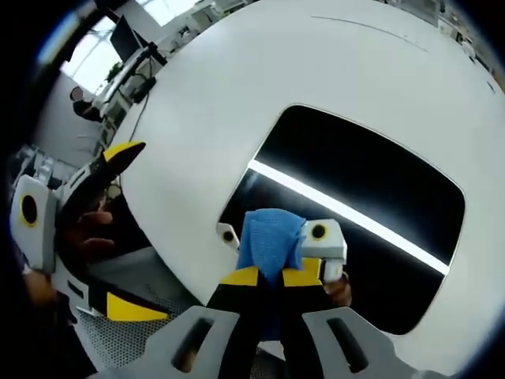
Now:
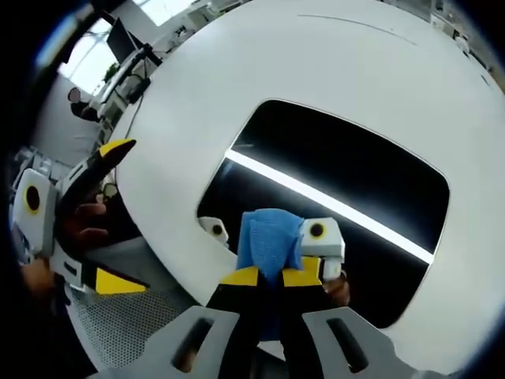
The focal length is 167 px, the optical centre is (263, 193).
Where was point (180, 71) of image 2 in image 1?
[187, 71]
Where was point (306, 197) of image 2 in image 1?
[333, 208]
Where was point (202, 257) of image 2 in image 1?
[219, 270]
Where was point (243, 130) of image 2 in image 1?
[263, 136]
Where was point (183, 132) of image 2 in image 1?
[194, 135]
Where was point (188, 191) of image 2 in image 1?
[202, 199]
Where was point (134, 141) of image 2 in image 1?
[143, 144]
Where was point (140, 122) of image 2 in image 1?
[146, 123]
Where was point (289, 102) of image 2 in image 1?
[312, 107]
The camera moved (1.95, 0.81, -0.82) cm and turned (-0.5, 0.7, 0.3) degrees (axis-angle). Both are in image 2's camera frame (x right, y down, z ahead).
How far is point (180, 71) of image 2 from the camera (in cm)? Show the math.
In image 1: (187, 71)
Lens distortion: too large to triangulate
Depth by eye ≈ 29.0 cm
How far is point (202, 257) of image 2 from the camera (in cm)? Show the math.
In image 1: (219, 270)
Lens distortion: too large to triangulate
Depth by eye ≈ 15.9 cm
